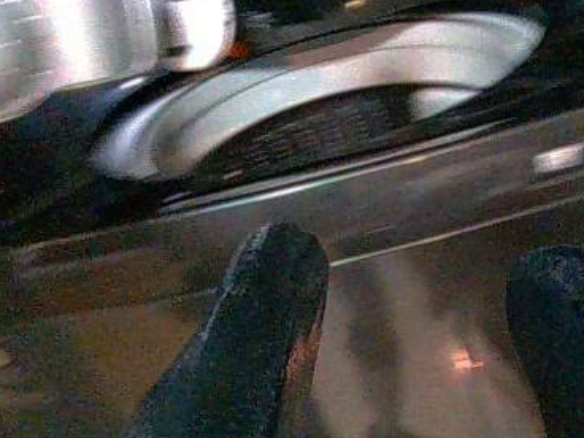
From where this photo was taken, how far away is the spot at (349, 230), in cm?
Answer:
34.4 centimeters
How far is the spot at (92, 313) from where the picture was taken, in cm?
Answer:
38.3 centimeters
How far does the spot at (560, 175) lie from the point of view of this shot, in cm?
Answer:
32.3 centimeters
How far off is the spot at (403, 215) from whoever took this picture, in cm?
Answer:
33.9 centimeters
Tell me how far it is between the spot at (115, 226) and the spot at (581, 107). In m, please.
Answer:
0.247 meters
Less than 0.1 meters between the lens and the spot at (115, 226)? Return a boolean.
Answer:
false
